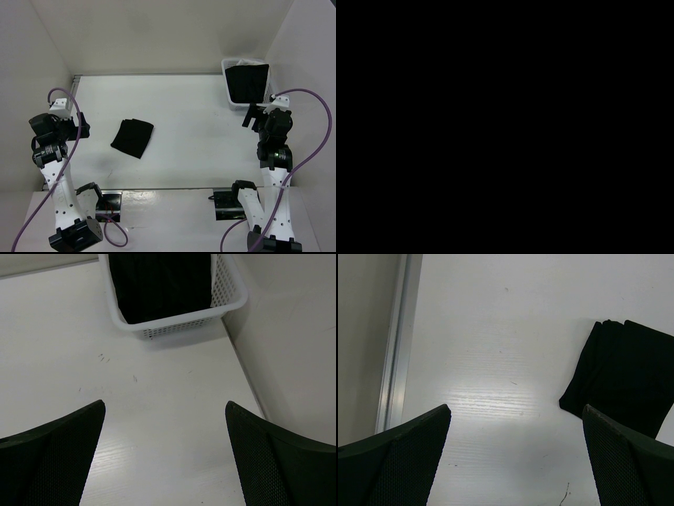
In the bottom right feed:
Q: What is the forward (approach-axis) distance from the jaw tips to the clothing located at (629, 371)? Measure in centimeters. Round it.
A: 17
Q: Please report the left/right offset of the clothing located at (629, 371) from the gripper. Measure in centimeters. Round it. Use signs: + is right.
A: 18
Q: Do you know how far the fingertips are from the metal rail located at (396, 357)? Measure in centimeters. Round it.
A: 31
